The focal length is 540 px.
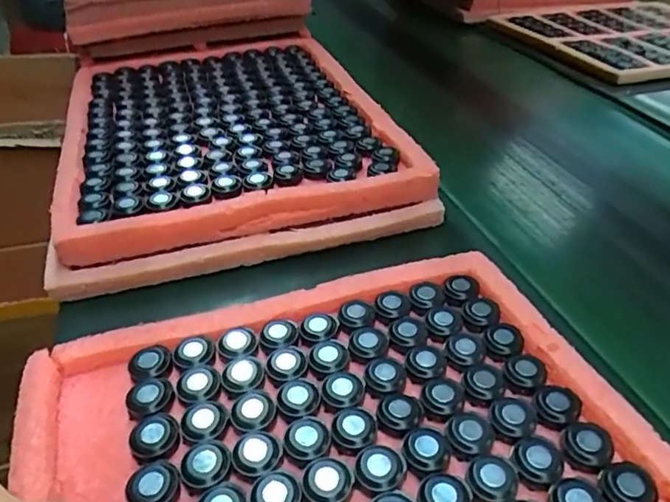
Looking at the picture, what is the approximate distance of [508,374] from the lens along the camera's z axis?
375mm

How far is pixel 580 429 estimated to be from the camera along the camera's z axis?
1.106 feet

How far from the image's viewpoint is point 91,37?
2.788ft

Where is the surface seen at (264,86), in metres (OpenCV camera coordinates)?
(-0.098, -0.231, 0.758)

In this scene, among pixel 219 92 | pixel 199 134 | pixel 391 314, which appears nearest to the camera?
pixel 391 314

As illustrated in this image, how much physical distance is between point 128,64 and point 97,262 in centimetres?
47.6

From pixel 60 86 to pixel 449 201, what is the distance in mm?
1144

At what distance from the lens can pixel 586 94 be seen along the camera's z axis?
104.6cm

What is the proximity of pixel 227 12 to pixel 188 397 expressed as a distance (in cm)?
76.0

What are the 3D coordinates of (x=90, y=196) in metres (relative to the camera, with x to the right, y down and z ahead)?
(-0.240, -0.053, 0.531)

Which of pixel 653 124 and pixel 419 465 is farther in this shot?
pixel 653 124

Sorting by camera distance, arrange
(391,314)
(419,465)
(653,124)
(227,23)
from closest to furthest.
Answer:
1. (419,465)
2. (391,314)
3. (653,124)
4. (227,23)

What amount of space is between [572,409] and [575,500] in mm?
65

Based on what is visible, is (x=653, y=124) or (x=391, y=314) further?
(x=653, y=124)

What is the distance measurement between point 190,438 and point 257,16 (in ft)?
2.576

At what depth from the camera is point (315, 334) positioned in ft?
1.335

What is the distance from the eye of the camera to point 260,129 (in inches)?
25.41

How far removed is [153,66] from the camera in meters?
0.825

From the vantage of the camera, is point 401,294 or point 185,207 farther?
point 185,207

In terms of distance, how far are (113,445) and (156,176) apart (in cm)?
29.7

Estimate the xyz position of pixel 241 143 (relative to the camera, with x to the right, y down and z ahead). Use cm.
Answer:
(-10.6, -12.2, 61.3)

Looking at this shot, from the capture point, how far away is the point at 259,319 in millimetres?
417

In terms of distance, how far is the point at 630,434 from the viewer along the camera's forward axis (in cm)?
33.4
